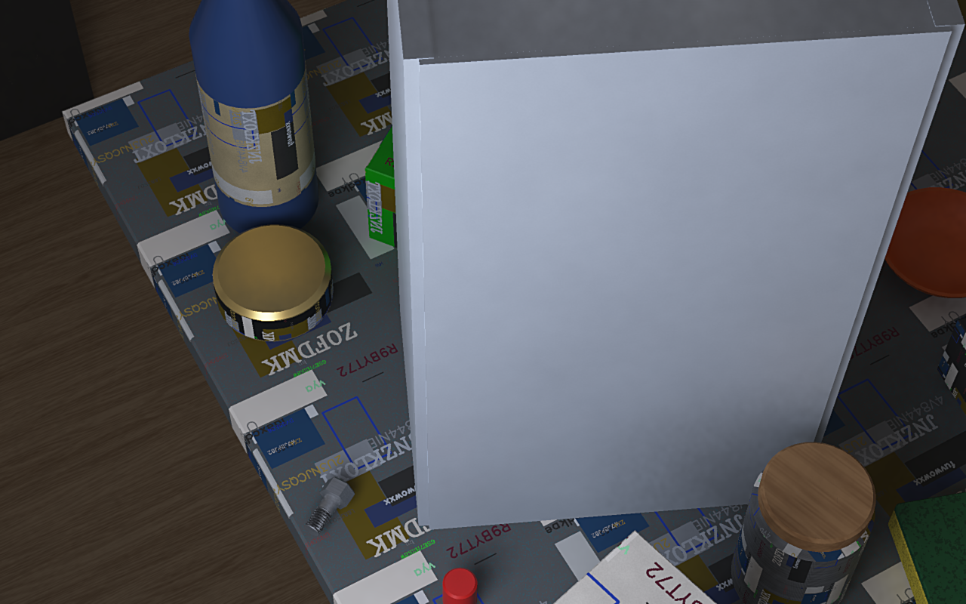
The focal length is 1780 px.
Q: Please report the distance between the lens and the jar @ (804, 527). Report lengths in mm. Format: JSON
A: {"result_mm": 1068}
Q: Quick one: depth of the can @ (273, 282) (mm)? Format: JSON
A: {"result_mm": 1269}
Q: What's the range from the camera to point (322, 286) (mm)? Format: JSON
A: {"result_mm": 1270}
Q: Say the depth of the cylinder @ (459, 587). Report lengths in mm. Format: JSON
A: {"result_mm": 1143}
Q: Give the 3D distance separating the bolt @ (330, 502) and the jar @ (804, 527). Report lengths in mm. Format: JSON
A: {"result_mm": 320}
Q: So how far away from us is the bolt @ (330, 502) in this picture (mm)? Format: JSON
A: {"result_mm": 1193}
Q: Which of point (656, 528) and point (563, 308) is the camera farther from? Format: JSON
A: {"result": "point (656, 528)"}
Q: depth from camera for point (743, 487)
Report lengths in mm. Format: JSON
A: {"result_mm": 1193}
